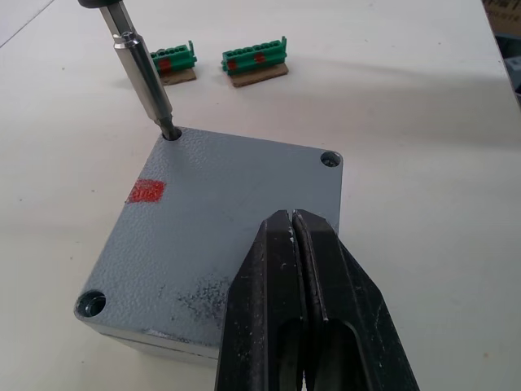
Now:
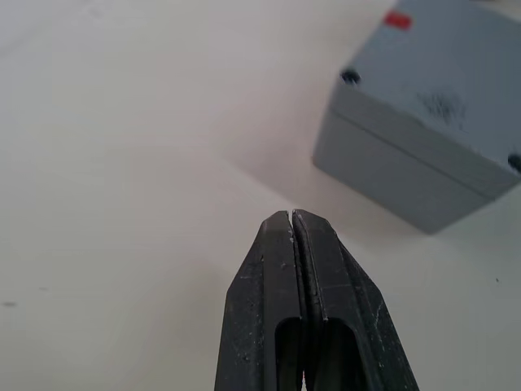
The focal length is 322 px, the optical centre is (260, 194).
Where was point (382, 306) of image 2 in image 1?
on the gripper
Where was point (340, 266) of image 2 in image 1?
on the gripper
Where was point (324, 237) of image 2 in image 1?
on the gripper
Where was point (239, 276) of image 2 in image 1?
on the gripper
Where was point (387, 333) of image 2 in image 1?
on the gripper
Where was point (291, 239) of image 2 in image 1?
on the gripper
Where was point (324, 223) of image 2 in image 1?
on the gripper
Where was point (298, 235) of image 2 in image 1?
on the gripper
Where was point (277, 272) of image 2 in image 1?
on the gripper
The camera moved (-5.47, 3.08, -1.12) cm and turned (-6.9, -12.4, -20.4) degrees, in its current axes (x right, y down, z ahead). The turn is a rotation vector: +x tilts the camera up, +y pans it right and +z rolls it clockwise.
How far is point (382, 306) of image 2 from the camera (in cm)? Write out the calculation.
Same point in image 1: it moves with the camera, so can't triangulate
Depth ≈ 6.3 cm
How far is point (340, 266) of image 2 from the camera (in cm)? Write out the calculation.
Same point in image 1: it moves with the camera, so can't triangulate
Depth ≈ 6.7 cm
